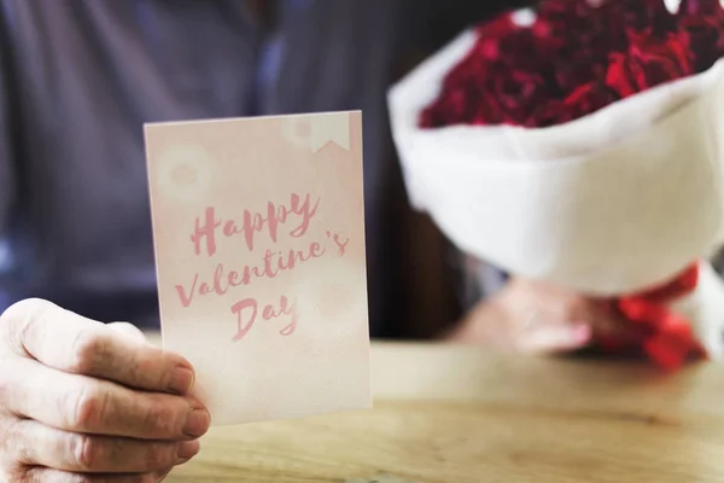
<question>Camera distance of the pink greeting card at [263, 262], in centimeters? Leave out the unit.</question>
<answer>57.4</answer>
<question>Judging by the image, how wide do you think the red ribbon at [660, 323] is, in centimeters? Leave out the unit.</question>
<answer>6.8</answer>
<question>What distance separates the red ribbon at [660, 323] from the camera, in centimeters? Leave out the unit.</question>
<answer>75.9</answer>
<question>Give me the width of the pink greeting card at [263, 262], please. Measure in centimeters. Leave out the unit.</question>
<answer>10.3</answer>
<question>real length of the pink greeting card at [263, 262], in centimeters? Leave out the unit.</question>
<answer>15.1</answer>
